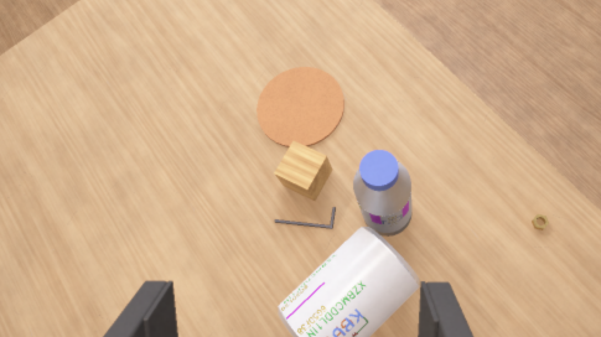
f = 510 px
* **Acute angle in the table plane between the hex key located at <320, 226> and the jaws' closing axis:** 8°
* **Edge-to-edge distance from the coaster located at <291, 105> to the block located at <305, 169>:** 0.009 m
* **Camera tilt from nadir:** 24°
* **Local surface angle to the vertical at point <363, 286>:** 76°
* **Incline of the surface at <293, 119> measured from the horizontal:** 0°
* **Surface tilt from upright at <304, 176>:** 90°
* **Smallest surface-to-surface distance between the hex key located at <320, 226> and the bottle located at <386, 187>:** 0.028 m
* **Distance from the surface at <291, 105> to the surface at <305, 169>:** 0.100 m
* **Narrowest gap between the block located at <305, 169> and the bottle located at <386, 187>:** 0.048 m
